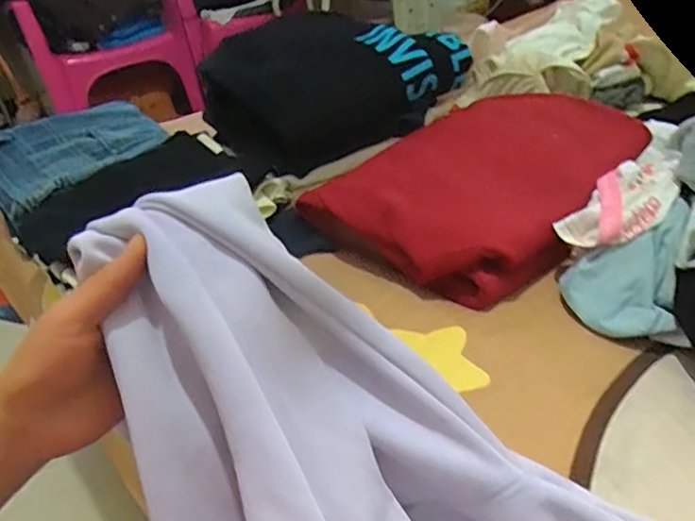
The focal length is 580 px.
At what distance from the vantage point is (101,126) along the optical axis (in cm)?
86.0

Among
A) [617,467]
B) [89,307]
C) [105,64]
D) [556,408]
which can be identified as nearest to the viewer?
[89,307]

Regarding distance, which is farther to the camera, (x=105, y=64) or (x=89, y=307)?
(x=105, y=64)

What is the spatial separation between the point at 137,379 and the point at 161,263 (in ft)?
0.201

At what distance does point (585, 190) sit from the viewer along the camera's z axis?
625 mm

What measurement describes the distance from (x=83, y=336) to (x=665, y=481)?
1.216 ft

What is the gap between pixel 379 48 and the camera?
2.430 feet

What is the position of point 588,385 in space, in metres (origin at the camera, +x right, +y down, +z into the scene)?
(0.189, 0.098, 0.452)

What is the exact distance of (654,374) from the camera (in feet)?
1.498

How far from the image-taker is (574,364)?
471mm

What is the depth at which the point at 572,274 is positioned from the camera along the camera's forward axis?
53.4 centimetres

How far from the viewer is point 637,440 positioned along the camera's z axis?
405 mm

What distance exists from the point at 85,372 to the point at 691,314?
449 mm

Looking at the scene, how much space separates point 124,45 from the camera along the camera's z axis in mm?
1735

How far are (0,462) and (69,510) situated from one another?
0.528 meters

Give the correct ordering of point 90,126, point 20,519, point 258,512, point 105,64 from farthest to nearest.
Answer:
point 105,64
point 90,126
point 20,519
point 258,512

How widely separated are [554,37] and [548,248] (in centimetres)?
44.7

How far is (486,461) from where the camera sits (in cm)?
28.9

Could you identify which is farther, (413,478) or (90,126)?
(90,126)

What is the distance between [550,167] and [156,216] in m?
0.465

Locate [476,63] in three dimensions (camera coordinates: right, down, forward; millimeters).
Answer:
(188, -287, 838)

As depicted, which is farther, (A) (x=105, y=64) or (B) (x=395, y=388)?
(A) (x=105, y=64)

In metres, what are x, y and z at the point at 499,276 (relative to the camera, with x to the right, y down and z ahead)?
(0.141, 0.015, 0.537)
